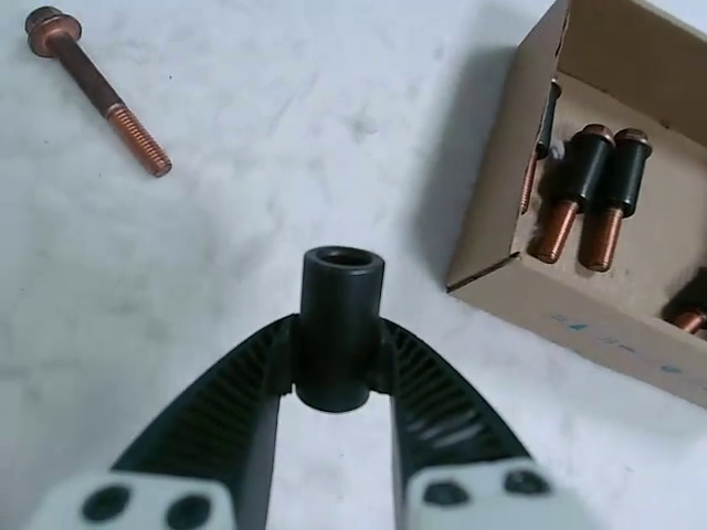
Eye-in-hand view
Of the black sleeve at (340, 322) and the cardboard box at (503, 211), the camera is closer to the black sleeve.
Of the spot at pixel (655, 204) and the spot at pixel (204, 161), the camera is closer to the spot at pixel (204, 161).
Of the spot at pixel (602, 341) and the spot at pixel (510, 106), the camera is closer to the spot at pixel (602, 341).
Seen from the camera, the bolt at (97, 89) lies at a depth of 191 millimeters.
